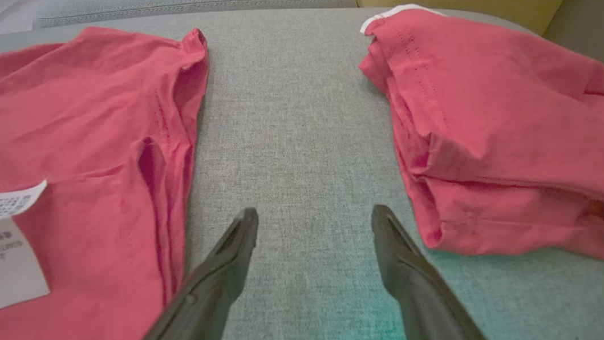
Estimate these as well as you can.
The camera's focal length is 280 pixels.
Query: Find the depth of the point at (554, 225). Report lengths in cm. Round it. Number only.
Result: 11
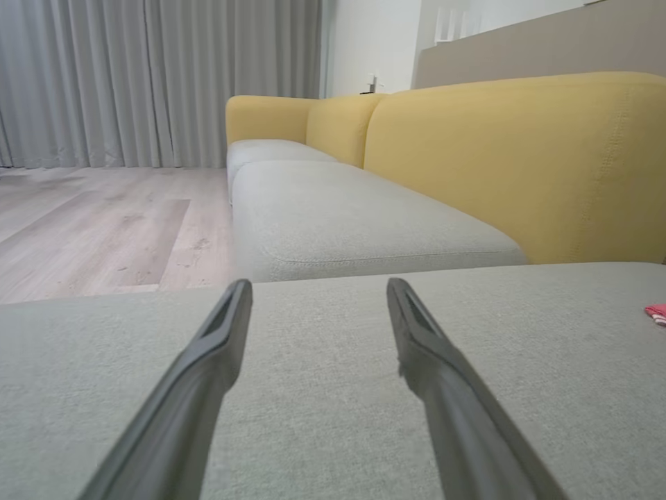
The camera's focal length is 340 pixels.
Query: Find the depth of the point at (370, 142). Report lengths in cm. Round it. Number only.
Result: 155
